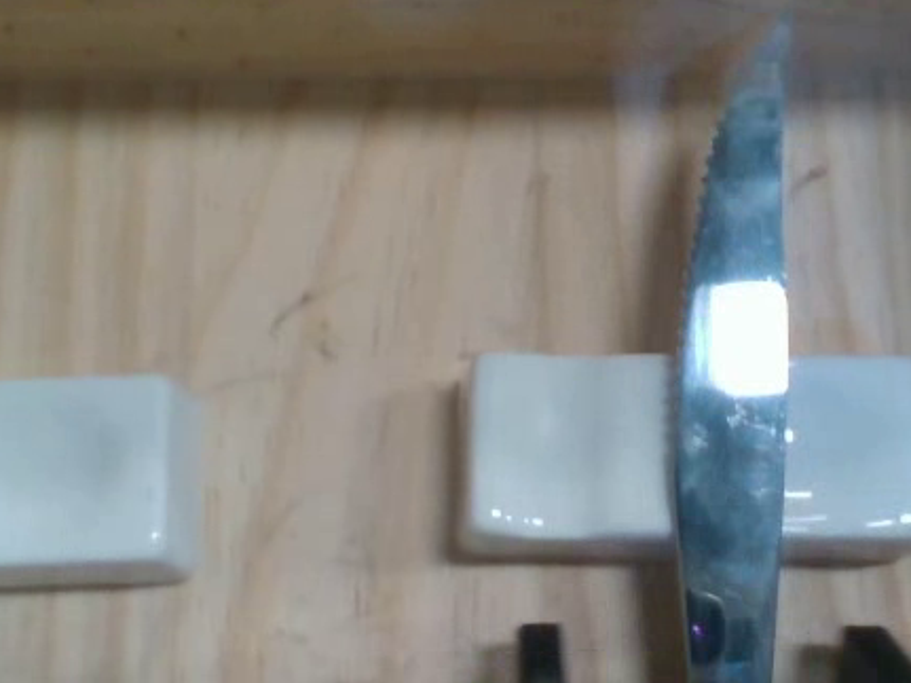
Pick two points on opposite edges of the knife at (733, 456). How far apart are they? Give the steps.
Physical size ~ 1.7 cm
Opposite edges: (675, 455), (784, 458)
Apparent size = sqrt((784 - 675)**2 + (458 - 455)**2) = 109 px
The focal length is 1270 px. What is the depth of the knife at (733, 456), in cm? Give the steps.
Distance from the camera = focal length * physical size / apparent size = 1270 * 1.7 / 109 = 19.8 cm
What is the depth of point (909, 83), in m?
0.234
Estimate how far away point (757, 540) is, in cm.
19.5
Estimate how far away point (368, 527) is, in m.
0.215
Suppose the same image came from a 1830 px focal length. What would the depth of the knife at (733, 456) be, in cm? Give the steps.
Distance from the camera = focal length * physical size / apparent size = 1830 * 1.7 / 109 = 28.5 cm
